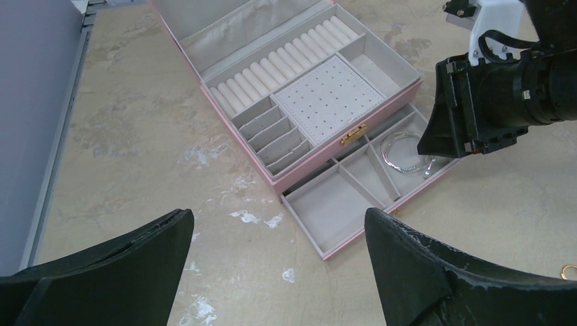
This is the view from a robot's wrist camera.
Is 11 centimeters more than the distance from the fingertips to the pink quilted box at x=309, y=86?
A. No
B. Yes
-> A
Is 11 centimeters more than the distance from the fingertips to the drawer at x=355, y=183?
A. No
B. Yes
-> A
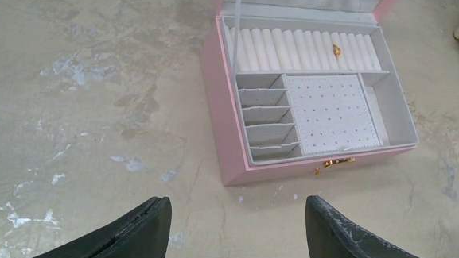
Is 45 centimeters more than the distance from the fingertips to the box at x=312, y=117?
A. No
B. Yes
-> B
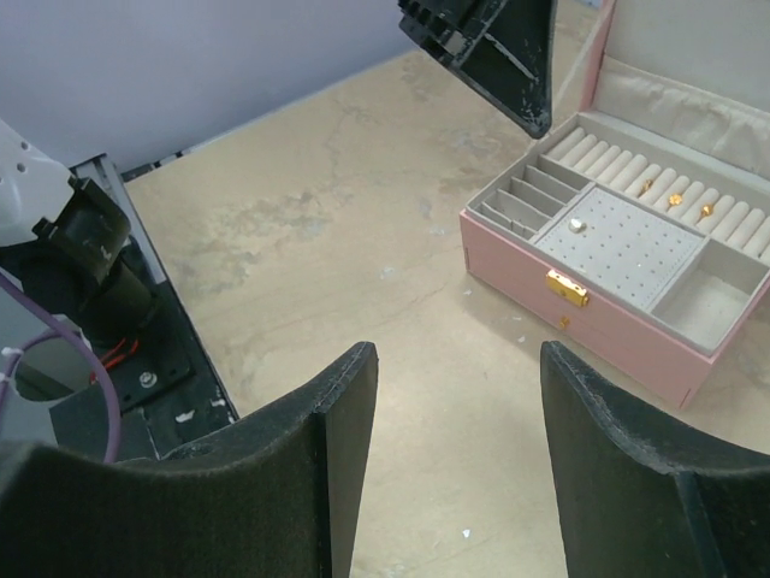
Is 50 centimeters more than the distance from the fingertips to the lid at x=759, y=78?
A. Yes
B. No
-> A
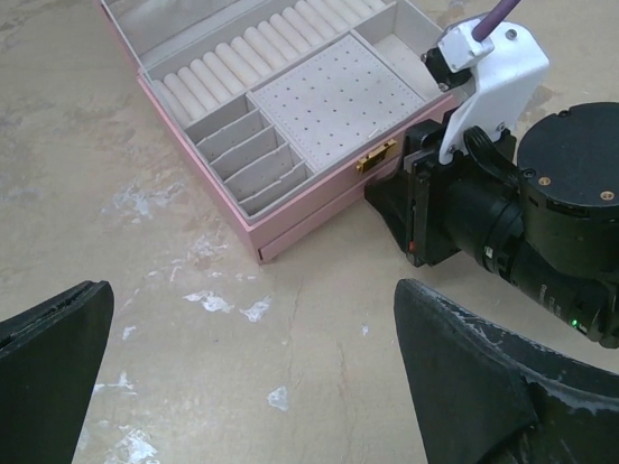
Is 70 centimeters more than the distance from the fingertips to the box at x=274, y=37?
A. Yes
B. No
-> A
